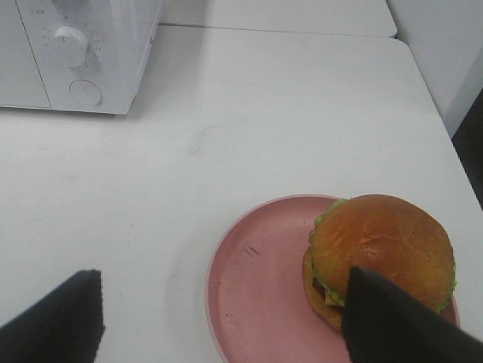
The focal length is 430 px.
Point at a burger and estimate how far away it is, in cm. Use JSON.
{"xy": [378, 256], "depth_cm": 29.1}
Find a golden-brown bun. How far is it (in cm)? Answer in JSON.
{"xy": [382, 240], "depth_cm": 29.5}
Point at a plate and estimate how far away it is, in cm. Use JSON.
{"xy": [250, 290], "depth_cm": 38.9}
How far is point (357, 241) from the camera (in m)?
0.304
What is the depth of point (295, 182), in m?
0.480
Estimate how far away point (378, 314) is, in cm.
10.0
